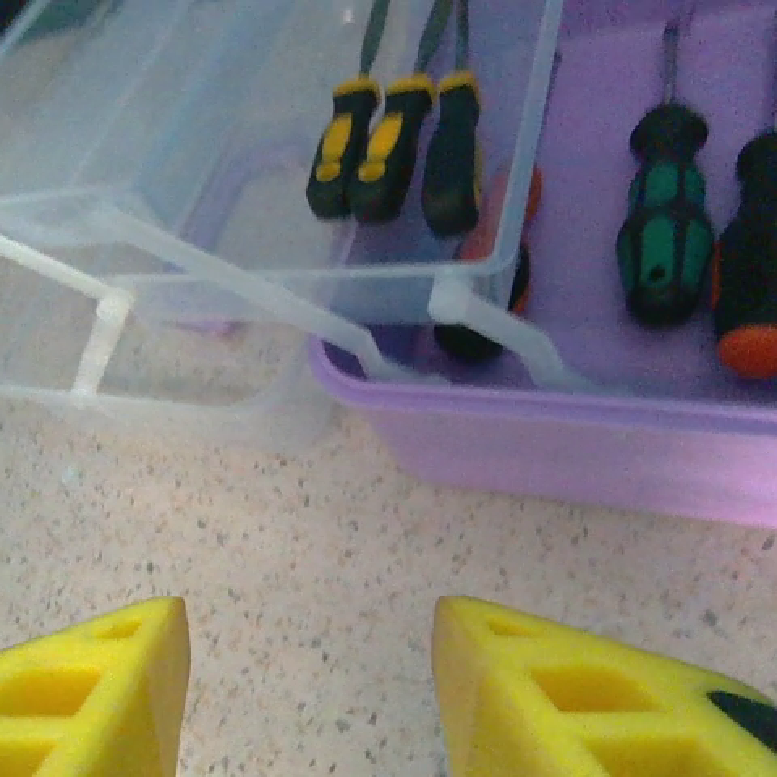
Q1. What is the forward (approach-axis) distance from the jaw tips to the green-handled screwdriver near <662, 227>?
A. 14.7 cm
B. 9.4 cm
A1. A

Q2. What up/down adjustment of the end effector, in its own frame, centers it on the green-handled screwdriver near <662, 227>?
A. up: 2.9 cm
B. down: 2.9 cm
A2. A

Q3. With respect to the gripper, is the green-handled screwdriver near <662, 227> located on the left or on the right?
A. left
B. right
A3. B

